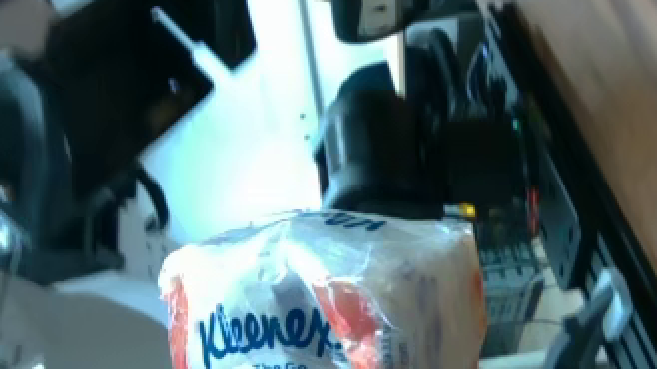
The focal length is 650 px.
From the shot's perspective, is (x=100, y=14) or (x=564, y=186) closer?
(x=100, y=14)

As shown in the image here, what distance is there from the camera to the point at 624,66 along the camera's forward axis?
330 mm

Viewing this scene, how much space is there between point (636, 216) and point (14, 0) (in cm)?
32.1

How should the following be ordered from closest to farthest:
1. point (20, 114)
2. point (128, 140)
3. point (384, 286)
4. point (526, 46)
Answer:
point (384, 286) → point (20, 114) → point (128, 140) → point (526, 46)

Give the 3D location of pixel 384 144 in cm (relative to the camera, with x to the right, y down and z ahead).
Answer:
(3.5, -2.4, 39.0)

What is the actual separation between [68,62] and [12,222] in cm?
7.8

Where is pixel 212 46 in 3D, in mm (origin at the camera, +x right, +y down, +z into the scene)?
(-54, -65, 317)

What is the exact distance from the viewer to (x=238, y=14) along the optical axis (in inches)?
11.67

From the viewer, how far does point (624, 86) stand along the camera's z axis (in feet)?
1.090

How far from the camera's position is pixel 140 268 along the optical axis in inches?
18.70

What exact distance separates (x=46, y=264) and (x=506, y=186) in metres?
0.286

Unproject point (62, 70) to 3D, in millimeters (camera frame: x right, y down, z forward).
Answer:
(-113, -49, 295)

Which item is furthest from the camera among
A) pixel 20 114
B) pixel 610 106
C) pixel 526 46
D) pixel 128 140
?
pixel 526 46

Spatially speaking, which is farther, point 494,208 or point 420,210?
point 494,208

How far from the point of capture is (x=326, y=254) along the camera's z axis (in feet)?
0.320

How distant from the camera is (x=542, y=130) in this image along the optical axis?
0.409 meters

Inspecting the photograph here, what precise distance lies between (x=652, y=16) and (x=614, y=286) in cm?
14.2

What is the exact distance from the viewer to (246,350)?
10.7cm

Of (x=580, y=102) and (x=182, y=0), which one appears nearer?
(x=182, y=0)

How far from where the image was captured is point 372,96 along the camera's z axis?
0.409 metres

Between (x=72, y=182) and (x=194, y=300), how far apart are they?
0.187 metres

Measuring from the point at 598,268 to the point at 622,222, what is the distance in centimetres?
3.0

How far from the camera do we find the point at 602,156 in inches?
14.73
